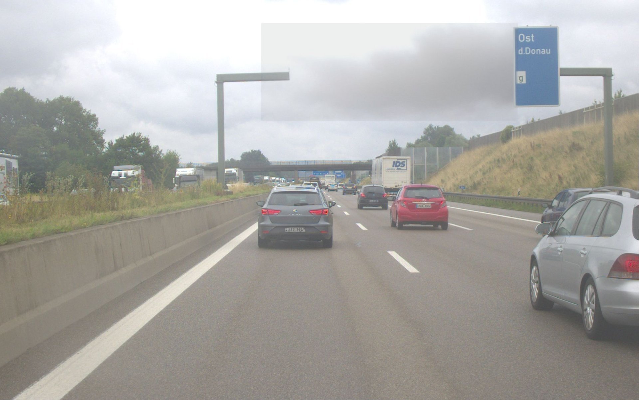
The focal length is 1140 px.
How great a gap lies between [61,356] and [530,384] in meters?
4.09

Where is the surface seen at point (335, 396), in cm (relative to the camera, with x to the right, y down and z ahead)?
(13, 143, 821)

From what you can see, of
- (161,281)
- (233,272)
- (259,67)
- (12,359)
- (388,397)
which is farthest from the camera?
(259,67)

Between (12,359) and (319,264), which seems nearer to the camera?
(12,359)

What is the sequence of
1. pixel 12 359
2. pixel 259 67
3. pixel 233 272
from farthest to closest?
pixel 259 67 > pixel 233 272 > pixel 12 359

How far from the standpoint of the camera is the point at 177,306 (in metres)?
13.9

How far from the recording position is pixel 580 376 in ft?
29.5

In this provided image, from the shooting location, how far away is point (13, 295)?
9.73m

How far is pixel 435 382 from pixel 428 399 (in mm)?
640

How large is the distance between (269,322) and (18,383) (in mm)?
4178

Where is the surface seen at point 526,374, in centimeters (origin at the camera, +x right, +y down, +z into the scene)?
(167, 142, 913)

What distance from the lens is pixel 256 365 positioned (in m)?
9.58

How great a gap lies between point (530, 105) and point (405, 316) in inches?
1941

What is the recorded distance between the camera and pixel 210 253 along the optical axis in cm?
2398

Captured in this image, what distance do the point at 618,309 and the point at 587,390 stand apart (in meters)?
1.97

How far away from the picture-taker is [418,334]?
460 inches

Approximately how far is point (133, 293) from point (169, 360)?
18.2ft

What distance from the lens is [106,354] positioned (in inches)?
399

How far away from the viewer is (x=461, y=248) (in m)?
26.4

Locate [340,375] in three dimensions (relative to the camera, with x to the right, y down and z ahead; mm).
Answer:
(186, 1420, 9072)

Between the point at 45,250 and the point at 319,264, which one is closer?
the point at 45,250

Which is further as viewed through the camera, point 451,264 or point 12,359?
point 451,264

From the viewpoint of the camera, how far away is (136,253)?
1611 cm
